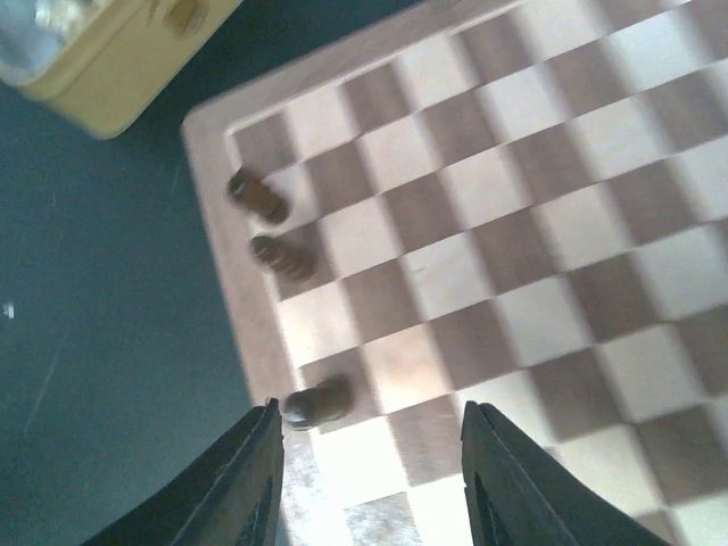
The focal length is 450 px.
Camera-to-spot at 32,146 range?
Roughly 0.284 m from the viewpoint.
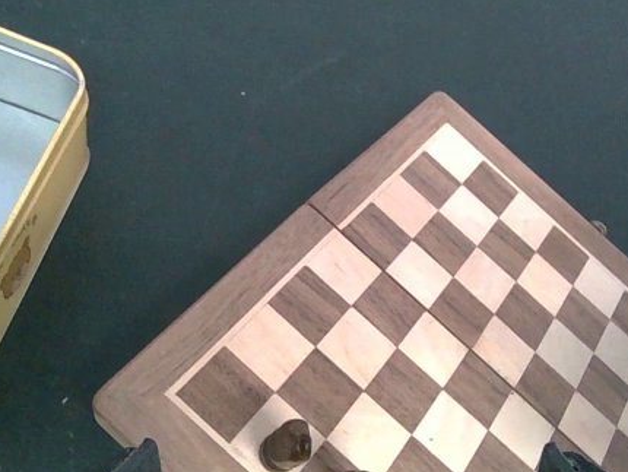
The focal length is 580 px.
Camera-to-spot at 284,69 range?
Roughly 0.381 m from the viewpoint.
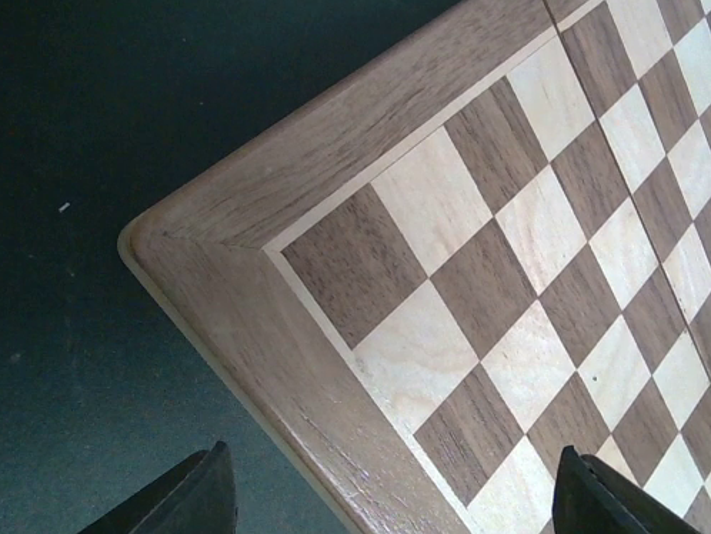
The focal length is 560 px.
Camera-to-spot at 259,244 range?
Roughly 0.129 m from the viewpoint.
